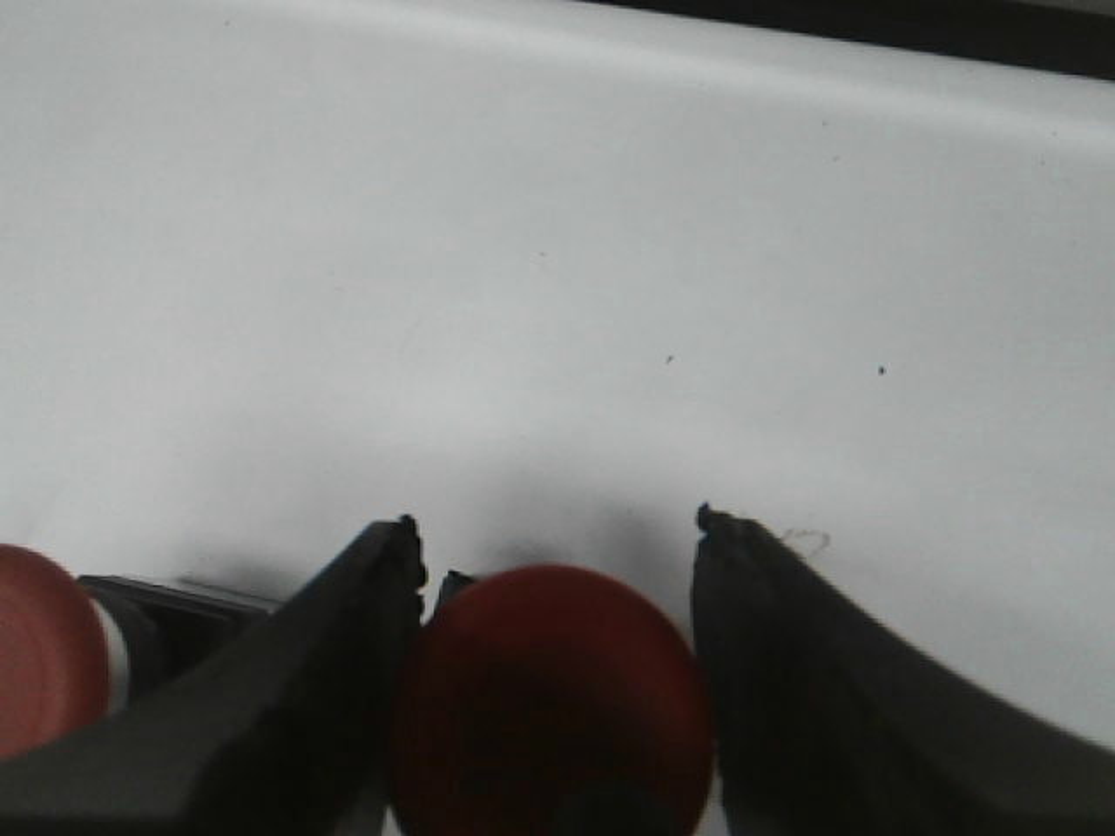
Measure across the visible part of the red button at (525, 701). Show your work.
True size ≈ 3.7 cm
Endpoints: (398, 701), (706, 701)
Apparent size = 706 − 398 = 308 px
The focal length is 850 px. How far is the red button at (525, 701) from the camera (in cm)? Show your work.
Depth = focal length × true size / apparent size = 850 × 3.7 / 308 = 10.2 cm
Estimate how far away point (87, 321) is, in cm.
20.2
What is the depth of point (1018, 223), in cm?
18.8
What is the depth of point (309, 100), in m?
0.214
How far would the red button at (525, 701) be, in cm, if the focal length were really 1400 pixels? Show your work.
Depth = focal length × true size / apparent size = 1400 × 3.7 / 308 = 16.8 cm
